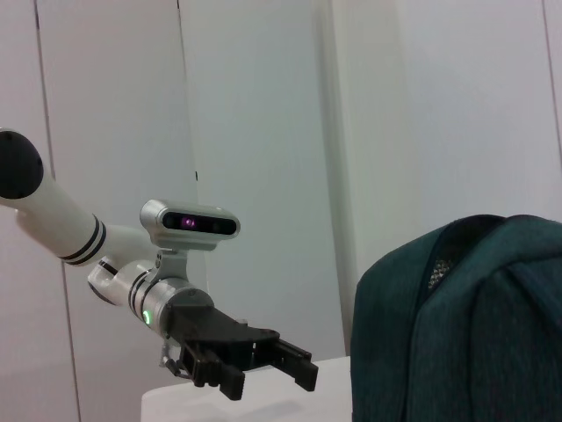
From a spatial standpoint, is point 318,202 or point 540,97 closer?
point 540,97

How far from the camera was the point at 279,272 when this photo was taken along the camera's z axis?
1.411 m

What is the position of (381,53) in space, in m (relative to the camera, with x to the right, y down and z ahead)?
(0.191, -0.322, 1.079)

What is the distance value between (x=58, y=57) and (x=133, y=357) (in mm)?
792

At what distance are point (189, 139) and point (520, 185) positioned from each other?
2.872ft

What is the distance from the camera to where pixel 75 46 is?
4.472 feet

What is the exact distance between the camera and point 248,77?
4.510ft

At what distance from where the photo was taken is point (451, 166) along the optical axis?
892 millimetres

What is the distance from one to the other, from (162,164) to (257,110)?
287mm

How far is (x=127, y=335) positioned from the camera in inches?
55.14

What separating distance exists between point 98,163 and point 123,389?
0.588 m

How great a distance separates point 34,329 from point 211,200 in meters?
0.551

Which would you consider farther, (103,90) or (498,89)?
(103,90)

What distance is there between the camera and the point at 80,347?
138.1 centimetres

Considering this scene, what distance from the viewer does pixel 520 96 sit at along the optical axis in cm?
73.1

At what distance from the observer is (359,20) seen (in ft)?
3.777

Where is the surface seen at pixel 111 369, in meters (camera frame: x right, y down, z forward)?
(-0.456, 0.407, 1.391)

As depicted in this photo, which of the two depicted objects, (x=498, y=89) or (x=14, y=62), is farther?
(x=14, y=62)

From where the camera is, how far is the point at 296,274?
1.413 meters

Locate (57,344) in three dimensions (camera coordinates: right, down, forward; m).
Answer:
(-0.586, 0.337, 1.373)

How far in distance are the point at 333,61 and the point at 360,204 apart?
0.362 meters
